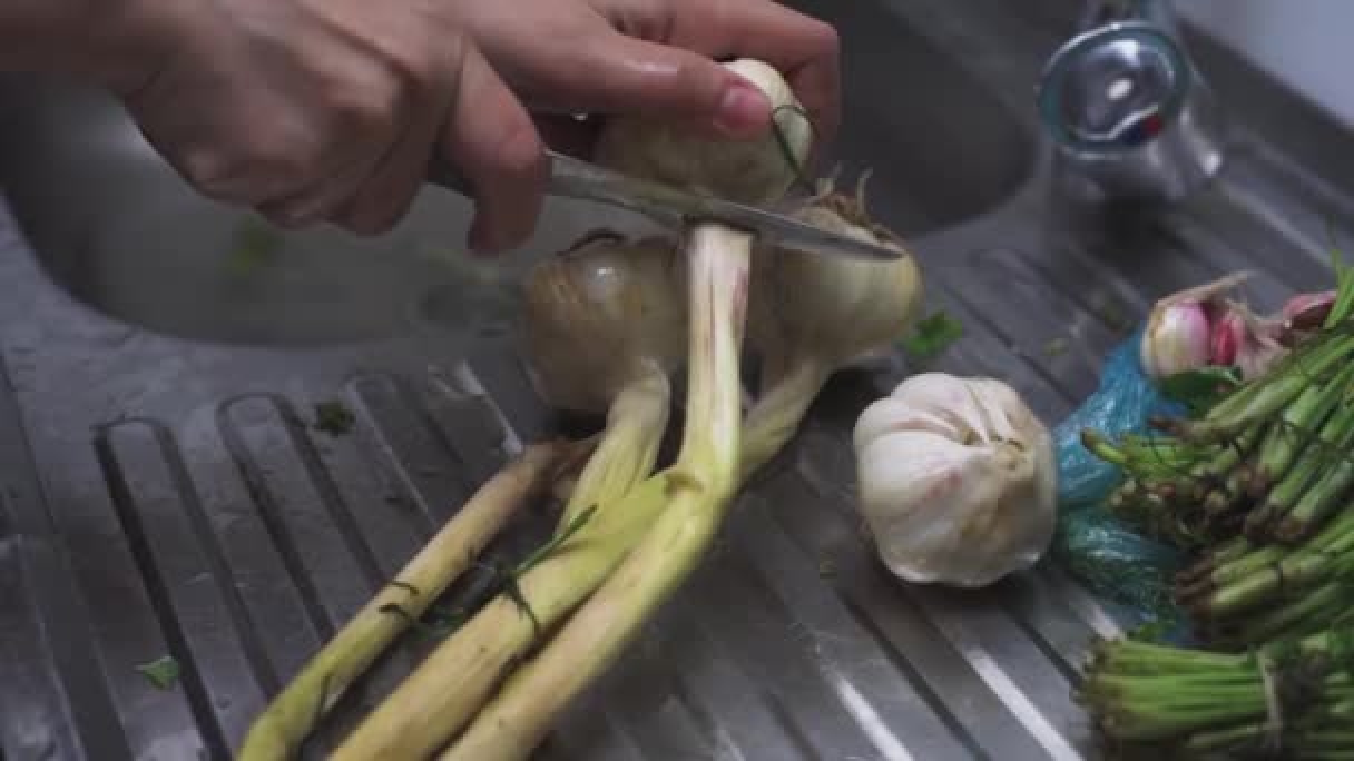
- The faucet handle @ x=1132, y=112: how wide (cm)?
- 5.3cm
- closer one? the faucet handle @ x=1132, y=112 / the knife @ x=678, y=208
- The knife
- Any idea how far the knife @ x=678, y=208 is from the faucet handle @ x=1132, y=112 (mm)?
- 206mm
